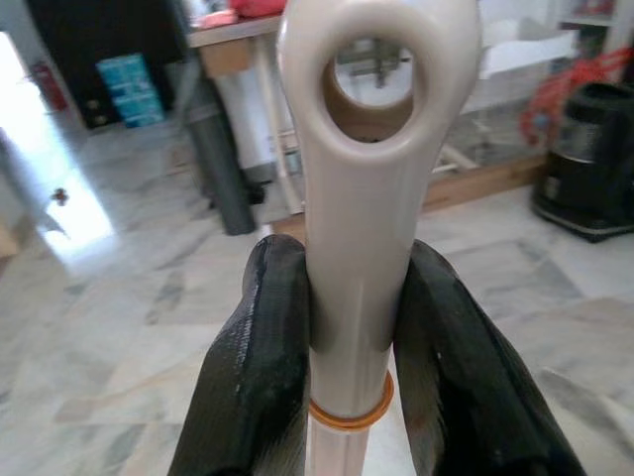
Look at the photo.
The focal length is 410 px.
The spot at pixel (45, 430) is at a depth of 0.965 meters.
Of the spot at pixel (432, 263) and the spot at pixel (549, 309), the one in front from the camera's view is the spot at pixel (432, 263).
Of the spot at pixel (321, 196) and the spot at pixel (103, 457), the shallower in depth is the spot at pixel (321, 196).
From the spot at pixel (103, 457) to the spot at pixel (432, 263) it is 1.072 meters.
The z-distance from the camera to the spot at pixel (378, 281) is 0.075 meters.
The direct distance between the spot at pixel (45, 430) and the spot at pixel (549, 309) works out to 1.280 meters.
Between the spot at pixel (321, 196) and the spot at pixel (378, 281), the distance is 0.021 meters.
